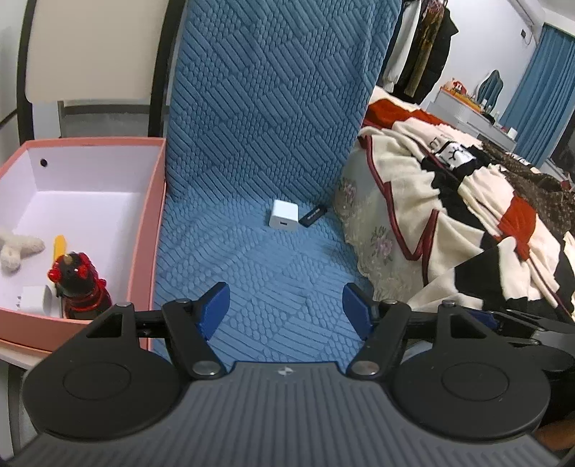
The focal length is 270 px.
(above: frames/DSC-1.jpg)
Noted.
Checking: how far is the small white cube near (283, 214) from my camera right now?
Close to 51.1 cm.
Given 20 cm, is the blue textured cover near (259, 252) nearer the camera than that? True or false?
false
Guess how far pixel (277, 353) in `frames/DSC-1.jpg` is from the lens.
The depth is 32.6 cm.
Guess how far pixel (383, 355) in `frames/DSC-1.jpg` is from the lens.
Depth: 6.5 cm.
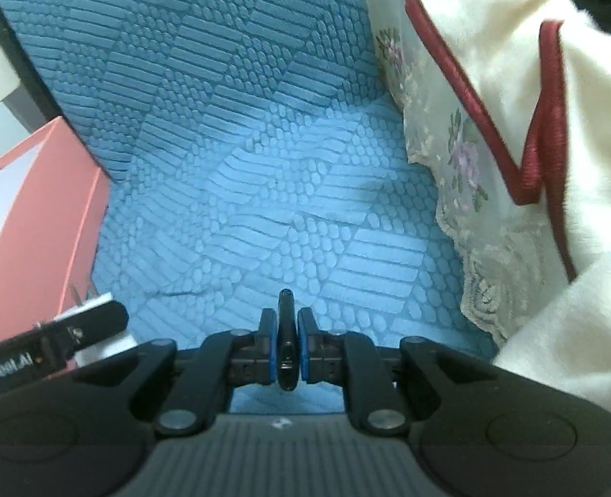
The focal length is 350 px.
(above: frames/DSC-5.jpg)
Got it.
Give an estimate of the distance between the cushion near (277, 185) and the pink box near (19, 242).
25.8 cm
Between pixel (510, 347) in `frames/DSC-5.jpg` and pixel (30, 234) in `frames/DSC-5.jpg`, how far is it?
Looks like 37.0 cm.
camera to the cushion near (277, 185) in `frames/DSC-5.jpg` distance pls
The cushion near (277, 185) in `frames/DSC-5.jpg` sits about 33.4 cm away.
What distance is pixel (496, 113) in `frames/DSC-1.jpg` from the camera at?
Somewhere near 227.9 cm.
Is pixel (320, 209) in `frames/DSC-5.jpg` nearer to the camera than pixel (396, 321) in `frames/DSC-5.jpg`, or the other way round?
Pixel (396, 321) in `frames/DSC-5.jpg` is nearer.
